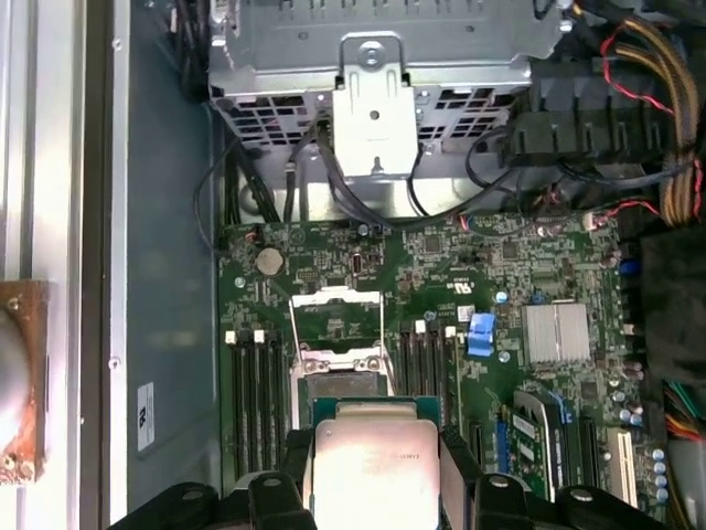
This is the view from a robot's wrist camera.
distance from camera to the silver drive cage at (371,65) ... 26 cm
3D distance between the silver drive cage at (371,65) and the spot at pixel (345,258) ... 13 cm
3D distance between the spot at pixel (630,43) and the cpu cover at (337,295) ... 24 cm
